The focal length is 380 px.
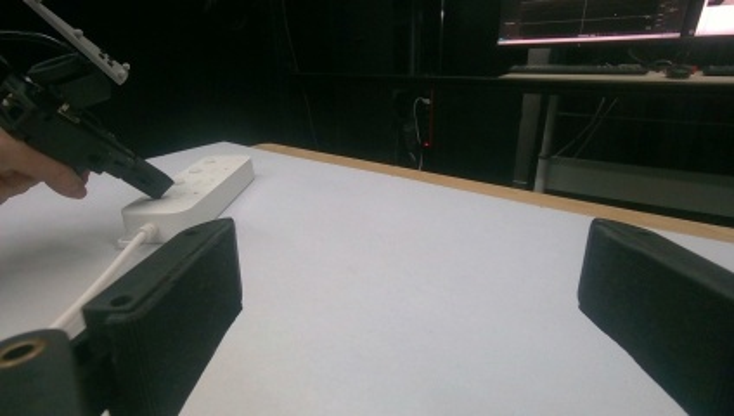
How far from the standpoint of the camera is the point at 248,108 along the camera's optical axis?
162.4 cm

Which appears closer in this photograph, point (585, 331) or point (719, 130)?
point (585, 331)

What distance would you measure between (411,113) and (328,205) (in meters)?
1.732

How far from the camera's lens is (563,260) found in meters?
0.322

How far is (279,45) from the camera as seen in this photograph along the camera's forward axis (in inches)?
61.25

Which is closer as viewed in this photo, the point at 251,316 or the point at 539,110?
the point at 251,316

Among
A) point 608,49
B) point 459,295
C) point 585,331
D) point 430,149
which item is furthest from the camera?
point 430,149

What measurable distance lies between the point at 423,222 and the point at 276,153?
1.228 feet

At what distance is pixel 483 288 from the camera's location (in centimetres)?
28.7

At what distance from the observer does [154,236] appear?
0.345 meters

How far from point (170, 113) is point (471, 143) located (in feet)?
4.852

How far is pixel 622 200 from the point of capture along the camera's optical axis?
5.196ft

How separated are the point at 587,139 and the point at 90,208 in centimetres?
210.3

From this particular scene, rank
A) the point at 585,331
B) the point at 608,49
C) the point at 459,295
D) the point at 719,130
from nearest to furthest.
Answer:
the point at 585,331 → the point at 459,295 → the point at 608,49 → the point at 719,130

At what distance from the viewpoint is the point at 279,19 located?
1530mm

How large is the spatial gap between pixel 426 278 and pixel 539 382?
11.3 cm

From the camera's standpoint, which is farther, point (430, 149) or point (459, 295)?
point (430, 149)

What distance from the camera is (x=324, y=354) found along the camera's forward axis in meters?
0.226

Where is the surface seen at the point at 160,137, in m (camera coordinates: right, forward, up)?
(-0.718, 1.306, 0.249)

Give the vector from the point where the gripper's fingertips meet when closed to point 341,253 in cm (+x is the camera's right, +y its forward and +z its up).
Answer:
(-3.0, 22.6, -3.2)

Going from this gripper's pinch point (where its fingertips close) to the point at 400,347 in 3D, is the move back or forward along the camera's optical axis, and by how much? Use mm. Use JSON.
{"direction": "forward", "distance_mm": 120}

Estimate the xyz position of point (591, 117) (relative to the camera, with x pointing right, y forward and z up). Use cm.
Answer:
(113.0, 186.9, 46.1)

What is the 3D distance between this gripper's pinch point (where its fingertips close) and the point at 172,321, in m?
0.065

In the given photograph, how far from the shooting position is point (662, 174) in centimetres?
147.8

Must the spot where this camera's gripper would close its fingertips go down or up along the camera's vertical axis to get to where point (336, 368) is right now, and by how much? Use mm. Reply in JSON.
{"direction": "down", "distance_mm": 84}

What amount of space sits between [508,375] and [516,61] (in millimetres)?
1670

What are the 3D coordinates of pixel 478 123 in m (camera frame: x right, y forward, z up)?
(0.608, 2.017, 0.458)
